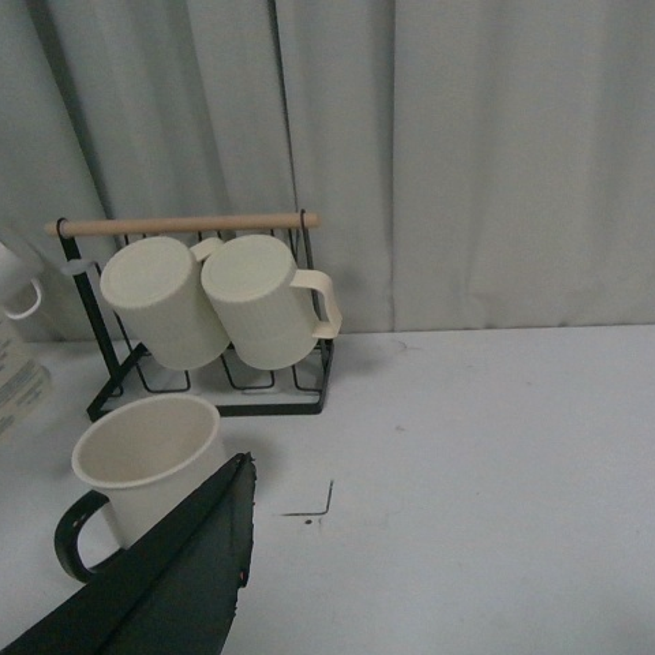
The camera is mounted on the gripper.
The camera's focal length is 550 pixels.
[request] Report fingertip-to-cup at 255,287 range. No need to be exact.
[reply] 0.35 meters
